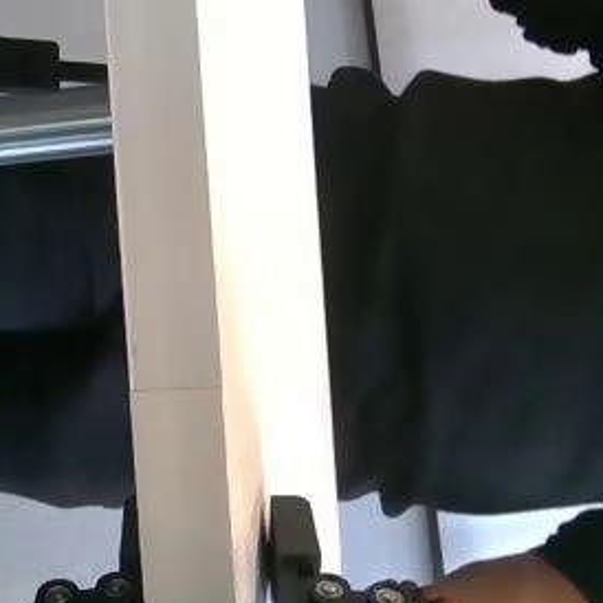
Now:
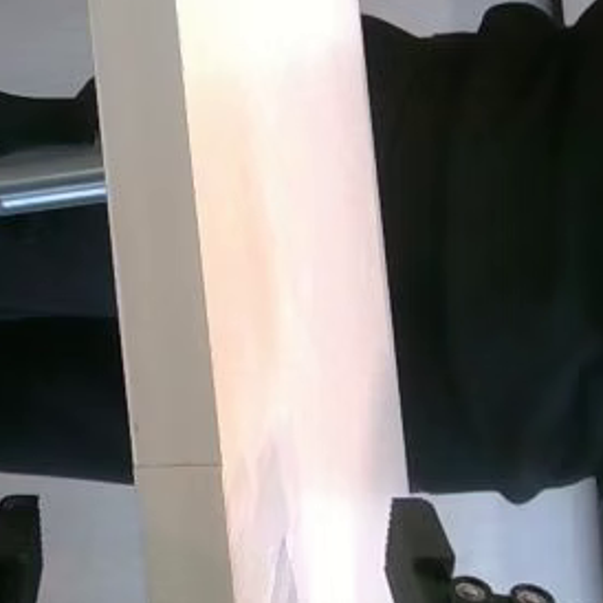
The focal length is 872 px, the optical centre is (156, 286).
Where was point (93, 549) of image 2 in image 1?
out of view
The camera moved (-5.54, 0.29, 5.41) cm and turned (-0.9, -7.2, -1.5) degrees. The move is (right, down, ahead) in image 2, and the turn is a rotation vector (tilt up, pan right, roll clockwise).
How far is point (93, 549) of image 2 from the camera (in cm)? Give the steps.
In image 1: out of view, so can't triangulate
Depth ~ 140.1 cm
